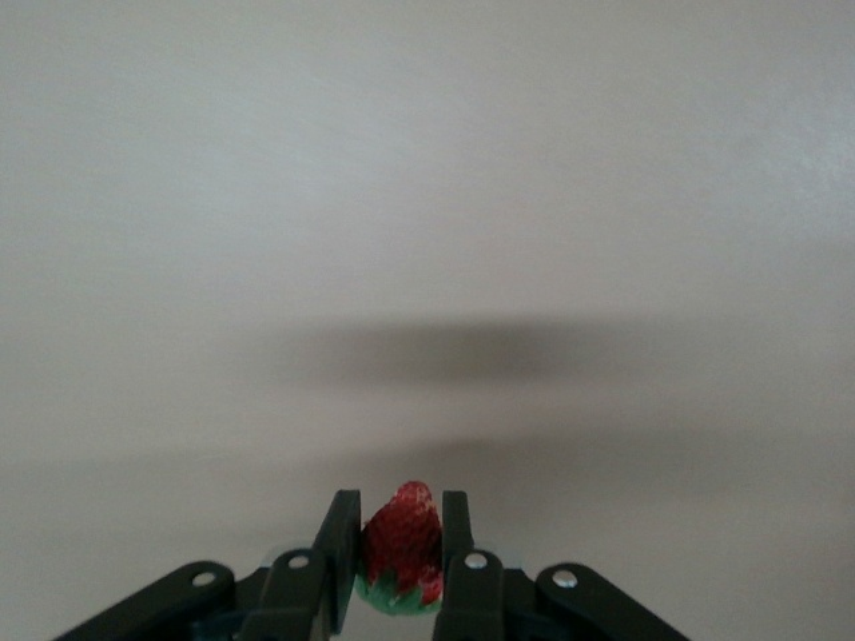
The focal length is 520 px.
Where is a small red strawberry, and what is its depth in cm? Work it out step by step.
Pixel: (405, 542)
Opposite edges: (398, 488), (398, 614)
Apparent span = 614 - 488 = 126 px
Physical span ≈ 3.4 cm
Depth = focal length × physical span / apparent span = 520 × 3.4 / 126 = 14.0 cm
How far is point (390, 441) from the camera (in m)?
0.254
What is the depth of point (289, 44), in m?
0.224
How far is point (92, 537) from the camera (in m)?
0.252
